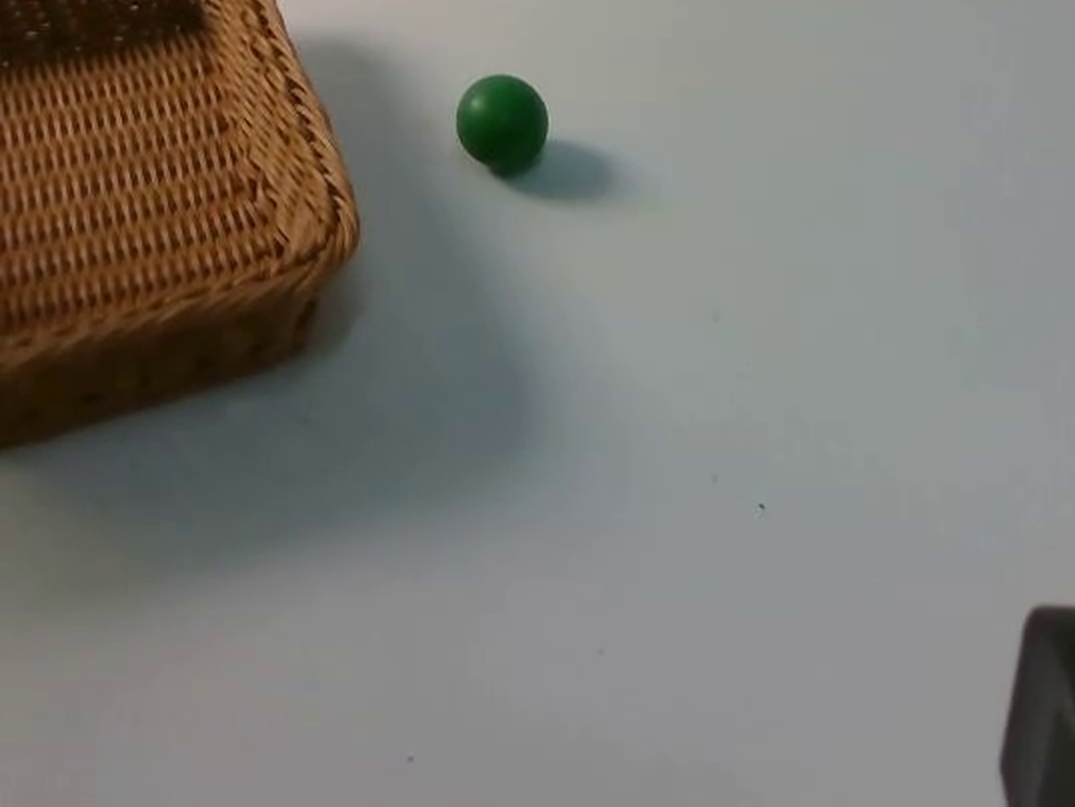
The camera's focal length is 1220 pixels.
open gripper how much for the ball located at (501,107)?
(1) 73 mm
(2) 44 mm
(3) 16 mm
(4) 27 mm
2
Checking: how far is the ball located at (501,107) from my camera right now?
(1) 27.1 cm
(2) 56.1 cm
2
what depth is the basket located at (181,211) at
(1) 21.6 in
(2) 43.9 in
1
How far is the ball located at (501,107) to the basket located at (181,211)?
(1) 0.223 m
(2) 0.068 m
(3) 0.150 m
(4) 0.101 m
3
